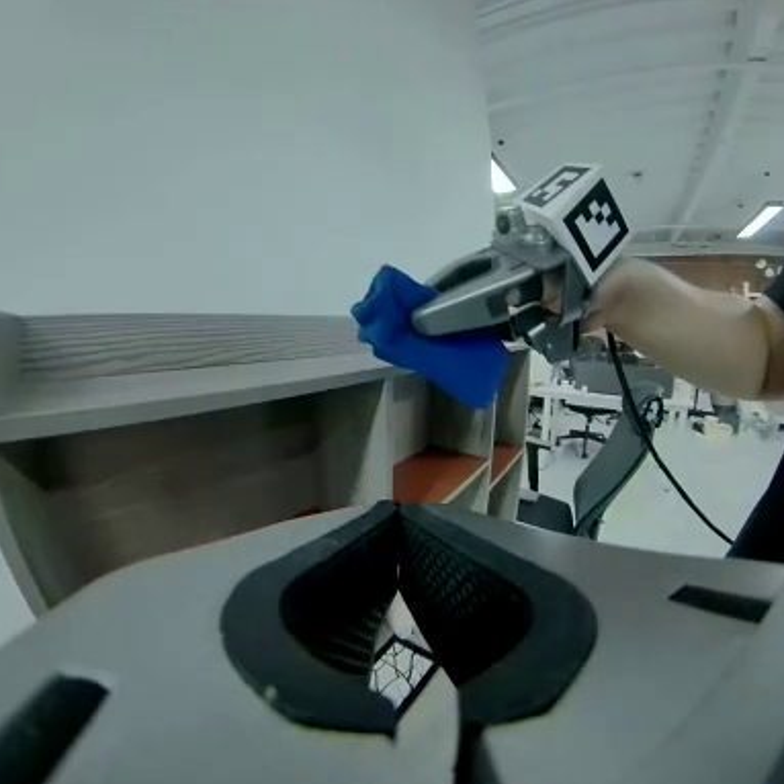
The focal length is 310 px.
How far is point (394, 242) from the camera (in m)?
0.52
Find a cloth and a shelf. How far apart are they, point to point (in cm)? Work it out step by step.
Cloth: at (428, 342), depth: about 24.8 cm
Shelf: at (166, 367), depth: about 24.8 cm
Offset across the image: about 23.8 cm
Depth offset = 24.8 - 24.8 = 0.0 cm
Distance = sqrt(offset across the image^2 + depth offset^2) = sqrt(23.8^2 + 0.0^2) = 23.8 cm
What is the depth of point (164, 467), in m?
0.26
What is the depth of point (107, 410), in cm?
12.9
